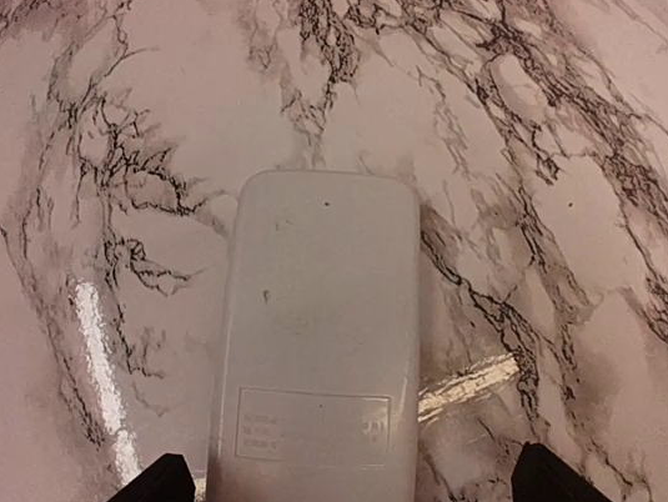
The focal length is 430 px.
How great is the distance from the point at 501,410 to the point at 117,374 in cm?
11.9

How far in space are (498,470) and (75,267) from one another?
154 millimetres

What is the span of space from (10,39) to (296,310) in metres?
0.240

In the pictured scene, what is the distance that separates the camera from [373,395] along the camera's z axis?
0.103 m

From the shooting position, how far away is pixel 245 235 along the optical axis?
11.8 cm

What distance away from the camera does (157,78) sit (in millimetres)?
164

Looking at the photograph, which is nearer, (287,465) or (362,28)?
(287,465)

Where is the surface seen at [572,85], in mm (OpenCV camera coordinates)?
(109, -77, 168)

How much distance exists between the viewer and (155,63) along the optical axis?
167 millimetres

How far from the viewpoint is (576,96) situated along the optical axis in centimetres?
16.5

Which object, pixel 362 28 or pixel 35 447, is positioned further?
pixel 362 28

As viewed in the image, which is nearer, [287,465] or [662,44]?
[287,465]

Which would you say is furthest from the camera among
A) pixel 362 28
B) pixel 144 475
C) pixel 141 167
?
pixel 362 28

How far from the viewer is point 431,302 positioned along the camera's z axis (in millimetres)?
130

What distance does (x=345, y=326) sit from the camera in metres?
0.109

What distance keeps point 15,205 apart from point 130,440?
10.6 cm

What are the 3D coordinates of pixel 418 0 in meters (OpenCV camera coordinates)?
(0.041, -0.123, 0.185)

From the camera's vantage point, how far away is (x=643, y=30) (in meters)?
0.192

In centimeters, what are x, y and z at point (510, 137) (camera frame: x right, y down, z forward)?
(6.8, -4.4, 15.4)

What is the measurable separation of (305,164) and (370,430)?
9.0 centimetres

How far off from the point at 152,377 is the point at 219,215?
5.7 centimetres

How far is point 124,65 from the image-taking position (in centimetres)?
16.8

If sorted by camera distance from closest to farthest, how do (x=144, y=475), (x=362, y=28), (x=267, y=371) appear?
(x=144, y=475) → (x=267, y=371) → (x=362, y=28)
